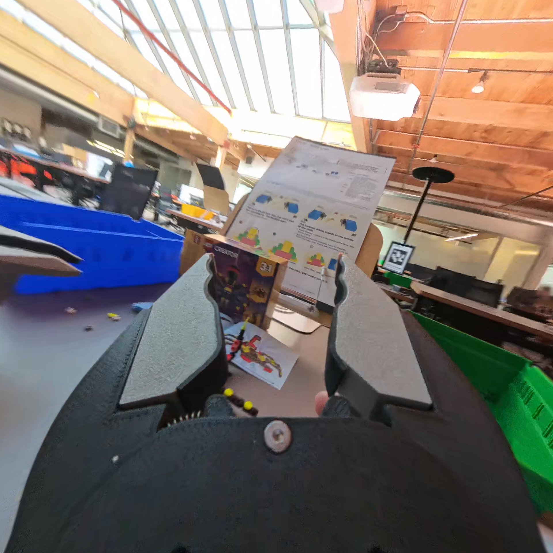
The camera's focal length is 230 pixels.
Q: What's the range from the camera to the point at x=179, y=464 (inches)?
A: approx. 1.8in
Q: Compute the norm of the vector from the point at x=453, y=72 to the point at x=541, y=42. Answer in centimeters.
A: approx. 100.7cm
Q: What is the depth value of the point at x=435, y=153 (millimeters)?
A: approx. 4780mm
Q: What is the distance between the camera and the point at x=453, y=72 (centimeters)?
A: approx. 310.0cm
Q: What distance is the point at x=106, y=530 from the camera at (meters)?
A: approx. 0.038m
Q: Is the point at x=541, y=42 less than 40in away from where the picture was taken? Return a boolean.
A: false
